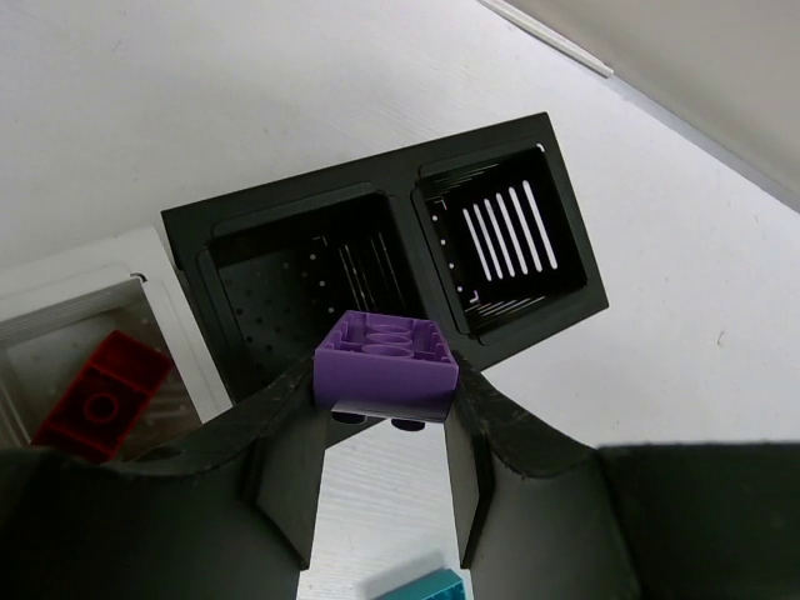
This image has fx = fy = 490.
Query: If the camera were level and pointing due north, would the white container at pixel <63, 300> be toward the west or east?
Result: west
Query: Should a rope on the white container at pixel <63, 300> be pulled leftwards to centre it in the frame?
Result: no
